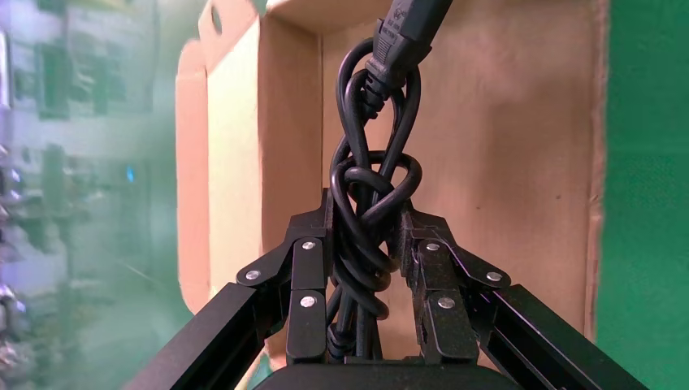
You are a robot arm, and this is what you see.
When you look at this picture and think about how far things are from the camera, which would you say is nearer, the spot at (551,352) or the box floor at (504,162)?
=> the spot at (551,352)
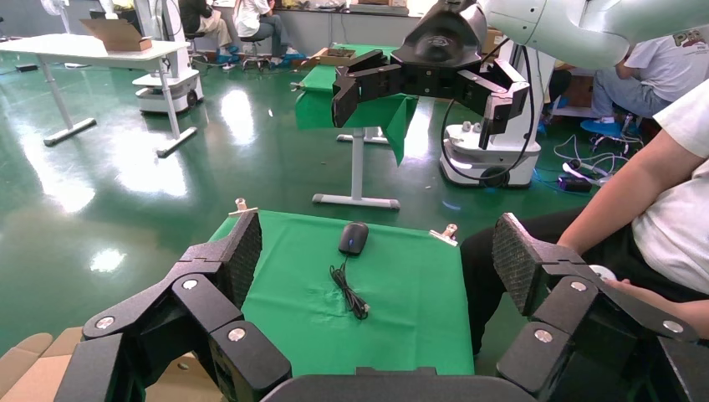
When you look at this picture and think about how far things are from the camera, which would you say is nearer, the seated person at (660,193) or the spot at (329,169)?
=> the seated person at (660,193)
